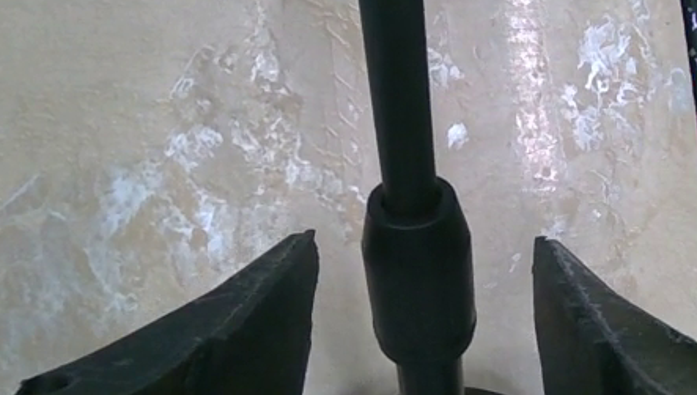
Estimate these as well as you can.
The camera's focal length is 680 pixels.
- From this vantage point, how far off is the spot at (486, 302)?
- 27.7 centimeters
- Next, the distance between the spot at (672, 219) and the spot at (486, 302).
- 8.9 centimeters
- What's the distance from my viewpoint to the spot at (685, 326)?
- 27.5 centimeters
